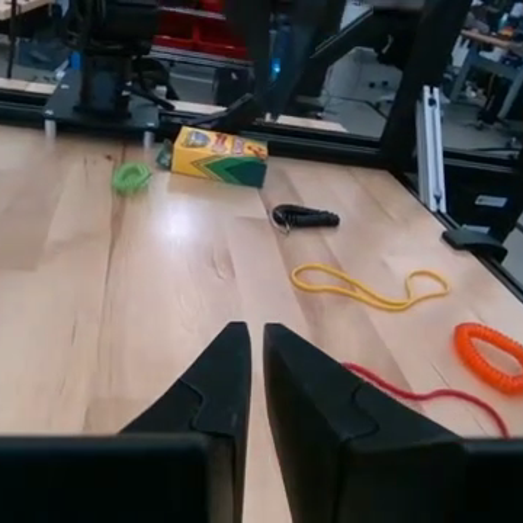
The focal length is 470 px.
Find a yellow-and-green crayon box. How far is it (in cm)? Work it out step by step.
Position in the image: (218, 157)
Edges: (173, 148), (264, 165)
Size in pixels = √((264 − 173)² + (165 − 148)²) = 93 px
True size ≈ 9.4 cm
Depth = focal length × true size ÷ size in pixels = 470 × 9.4 ÷ 93 = 47.5 cm
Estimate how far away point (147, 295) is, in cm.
31.1
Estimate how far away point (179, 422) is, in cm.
6.3
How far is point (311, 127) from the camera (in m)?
0.691
